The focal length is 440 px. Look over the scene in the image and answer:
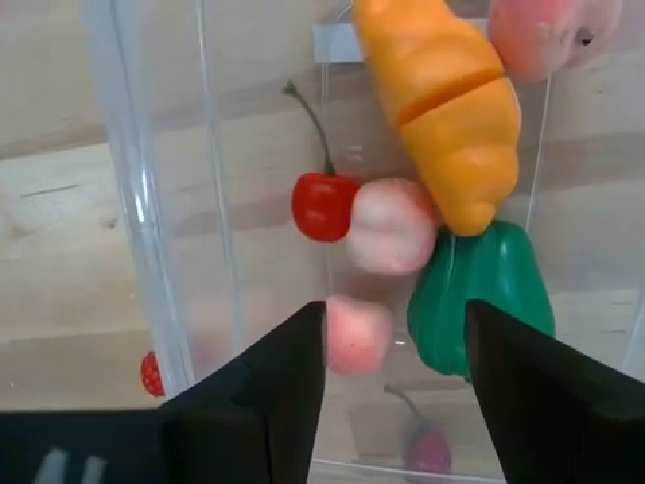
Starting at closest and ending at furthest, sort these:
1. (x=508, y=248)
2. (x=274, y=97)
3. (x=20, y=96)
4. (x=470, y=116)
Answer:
(x=470, y=116) → (x=508, y=248) → (x=274, y=97) → (x=20, y=96)

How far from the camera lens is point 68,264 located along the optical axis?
21.1 cm

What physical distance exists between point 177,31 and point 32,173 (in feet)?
0.301

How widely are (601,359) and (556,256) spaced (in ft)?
0.176

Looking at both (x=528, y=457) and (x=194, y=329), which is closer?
(x=528, y=457)

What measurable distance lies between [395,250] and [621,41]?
9.7 cm

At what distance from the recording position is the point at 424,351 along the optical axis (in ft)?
0.480

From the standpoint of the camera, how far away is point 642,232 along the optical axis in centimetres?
15.1

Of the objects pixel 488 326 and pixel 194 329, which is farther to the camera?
pixel 194 329

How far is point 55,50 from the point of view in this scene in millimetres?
171

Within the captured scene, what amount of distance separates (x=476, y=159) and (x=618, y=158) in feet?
0.234

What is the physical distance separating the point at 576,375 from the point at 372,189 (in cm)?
8.7

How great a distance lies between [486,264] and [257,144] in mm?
95

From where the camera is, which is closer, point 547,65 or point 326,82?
point 547,65

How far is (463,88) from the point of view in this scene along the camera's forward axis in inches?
4.17

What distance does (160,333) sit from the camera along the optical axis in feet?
0.711

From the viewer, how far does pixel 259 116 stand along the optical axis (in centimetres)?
16.4

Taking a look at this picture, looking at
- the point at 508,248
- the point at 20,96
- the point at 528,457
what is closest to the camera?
the point at 528,457

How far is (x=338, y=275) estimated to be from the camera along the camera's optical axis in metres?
0.184

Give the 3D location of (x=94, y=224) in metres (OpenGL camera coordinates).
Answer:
(-0.099, 0.008, -0.199)

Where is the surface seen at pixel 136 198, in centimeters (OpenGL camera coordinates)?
(-7.7, 1.8, -18.9)

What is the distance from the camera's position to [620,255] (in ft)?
0.511

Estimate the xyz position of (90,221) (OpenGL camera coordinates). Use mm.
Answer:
(-100, 9, -199)
